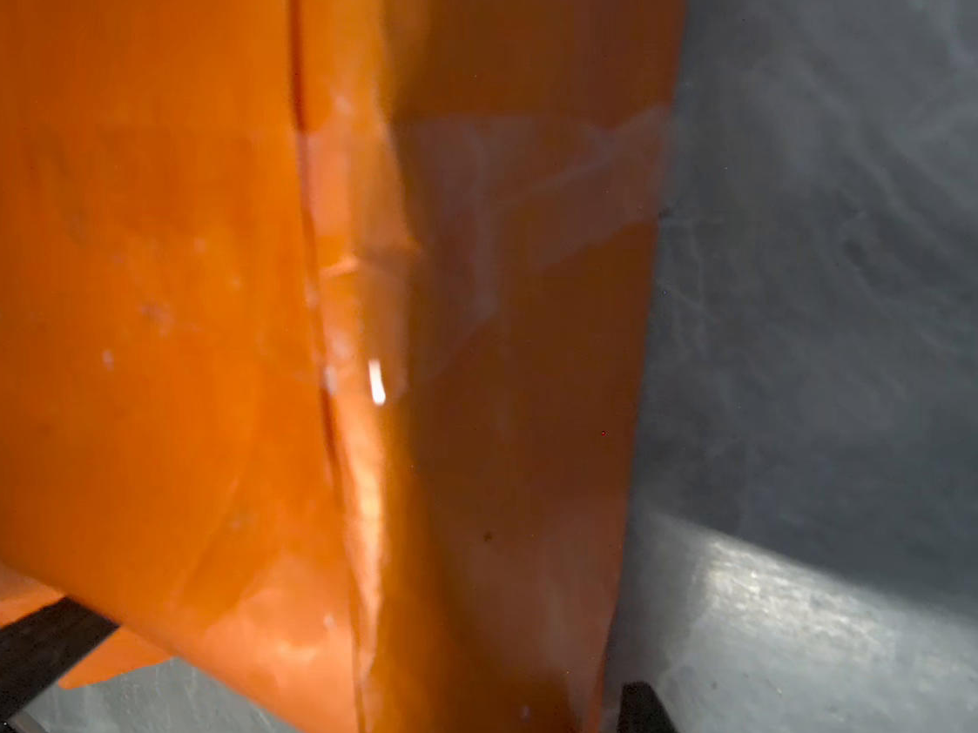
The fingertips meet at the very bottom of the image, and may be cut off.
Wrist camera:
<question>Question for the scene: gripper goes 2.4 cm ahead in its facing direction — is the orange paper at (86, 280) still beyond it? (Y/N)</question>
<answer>N.</answer>
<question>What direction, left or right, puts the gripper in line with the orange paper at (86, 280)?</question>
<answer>Left.</answer>
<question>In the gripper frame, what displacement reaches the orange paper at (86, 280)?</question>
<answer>Left 6.0 cm, up 6.5 cm, forward 1.1 cm.</answer>
